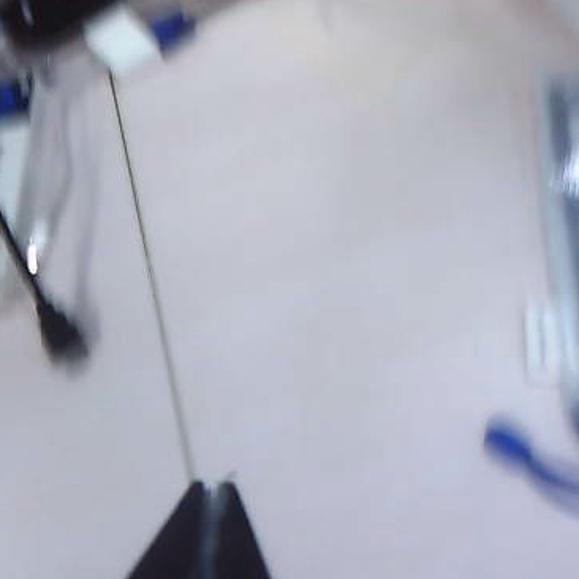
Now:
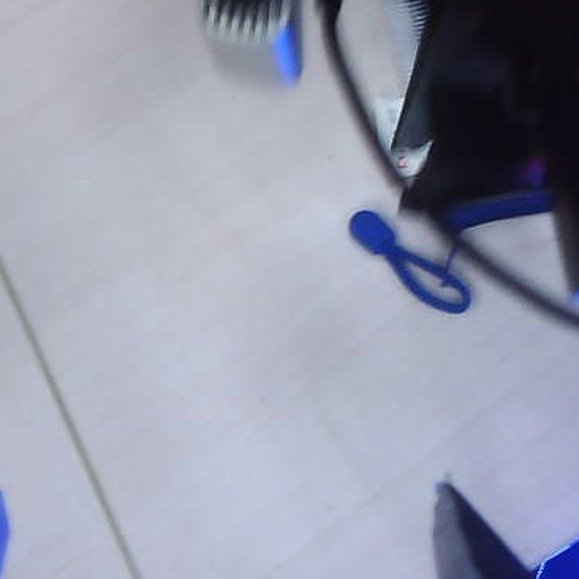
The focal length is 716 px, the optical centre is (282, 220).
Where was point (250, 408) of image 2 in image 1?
[366, 560]
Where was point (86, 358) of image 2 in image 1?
[226, 475]
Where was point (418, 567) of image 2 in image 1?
out of view
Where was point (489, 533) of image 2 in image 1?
on the gripper
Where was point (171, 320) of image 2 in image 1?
[307, 458]
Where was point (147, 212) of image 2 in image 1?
[303, 357]
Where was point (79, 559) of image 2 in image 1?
out of view
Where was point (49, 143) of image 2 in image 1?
[231, 281]
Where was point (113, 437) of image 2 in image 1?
hidden
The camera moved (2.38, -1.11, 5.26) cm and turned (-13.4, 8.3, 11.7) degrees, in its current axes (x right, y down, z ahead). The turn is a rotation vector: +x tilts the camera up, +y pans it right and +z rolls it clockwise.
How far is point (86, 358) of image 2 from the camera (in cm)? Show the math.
Same point in image 1: (226, 475)
Lens distortion: small
With the camera's turn undone = (226, 475) rotated by (13.4, -8.3, -11.7) degrees = (161, 317)
Disparity in x = 161 - 86 = 75 px
Pixels from centre = 161 - 282 = -121 px
Depth = (focal length · move right - pixels from centre · move ahead) / disparity = (716 · 2.38 - (-121) · 5.26) / 75 = (1704.08 - (-636.46)) / 75 = 2340.54 / 75 = 31.2 cm
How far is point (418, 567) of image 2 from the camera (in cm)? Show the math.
Same point in image 1: out of view, so can't triangulate
Depth by eye ≈ 26.7 cm
